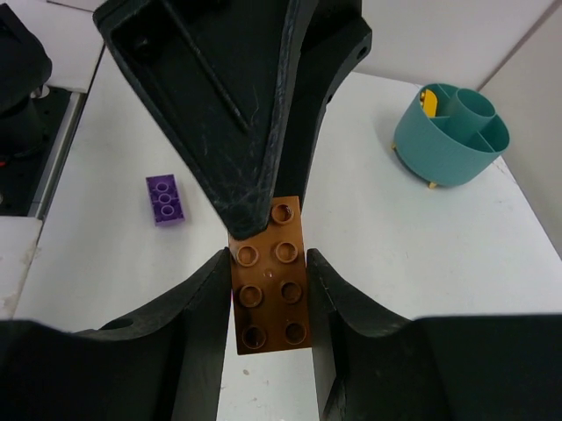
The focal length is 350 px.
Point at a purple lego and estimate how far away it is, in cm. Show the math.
Position in the image: (162, 190)
Opposite edges: (151, 202), (178, 196)
Apparent span = √((178 - 151)² + (202 - 196)²) = 28 px
Physical span ≈ 3.0 cm
Distance = focal length · physical span / apparent span = 350 · 3.0 / 28 = 37.5 cm
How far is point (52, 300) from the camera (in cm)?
31.9
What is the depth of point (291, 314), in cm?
13.8
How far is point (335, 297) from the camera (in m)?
0.091
